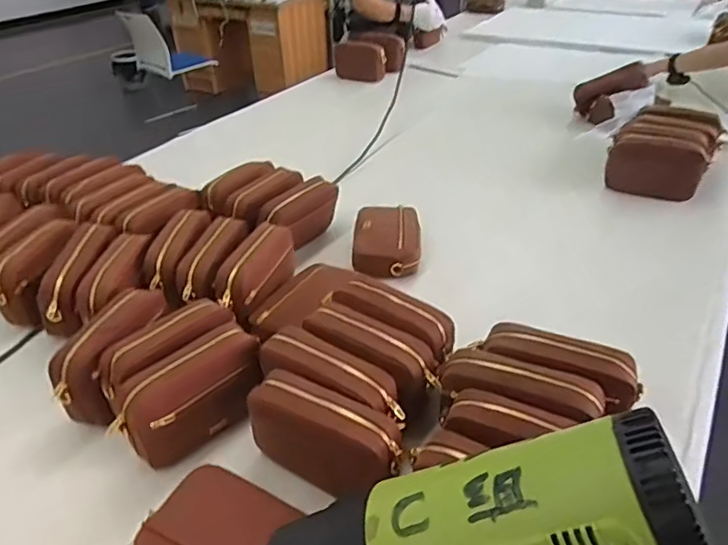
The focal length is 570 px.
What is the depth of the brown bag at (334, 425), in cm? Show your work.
Endpoints: (247, 403), (395, 471)
Actual size ≈ 19.6 cm
Apparent size = √((395 − 247)² + (471 − 403)²) = 163 px
Depth = focal length × actual size ÷ apparent size = 570 × 19.6 ÷ 163 = 68.5 cm
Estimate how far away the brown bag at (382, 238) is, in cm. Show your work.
Endpoints: (386, 206), (386, 278)
Actual size ≈ 13.9 cm
Apparent size = 278 − 206 = 72 px
Depth = focal length × actual size ÷ apparent size = 570 × 13.9 ÷ 72 = 110.0 cm
